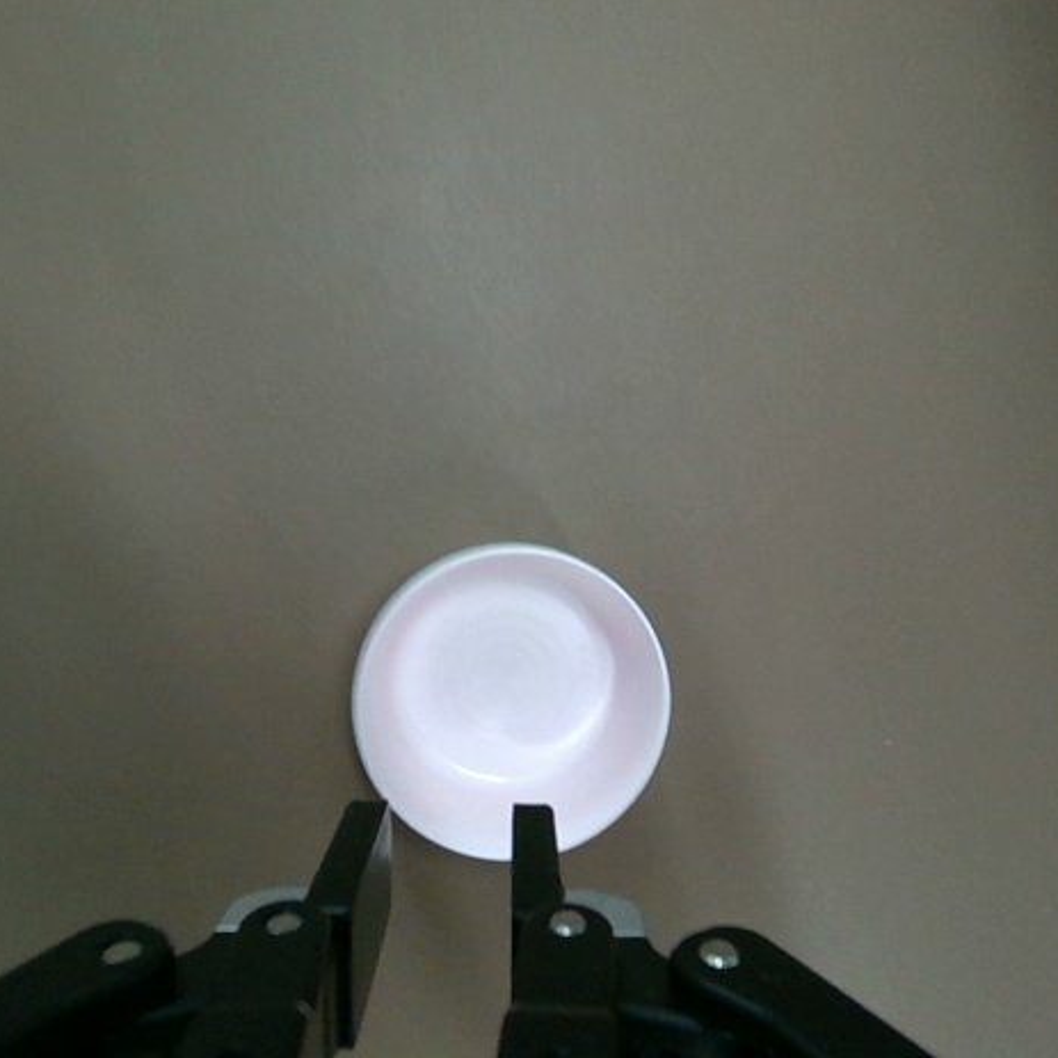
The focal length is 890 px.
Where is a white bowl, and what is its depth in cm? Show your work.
Pixel: (510, 670)
Edge pixels: (353, 701), (668, 701)
Size in the image = 668 - 353 = 315 px
Physical size ≈ 12.6 cm
Distance = focal length · physical size / size in the image = 890 · 12.6 / 315 = 35.6 cm
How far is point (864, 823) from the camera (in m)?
0.402
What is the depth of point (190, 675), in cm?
36.6
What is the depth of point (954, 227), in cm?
39.8
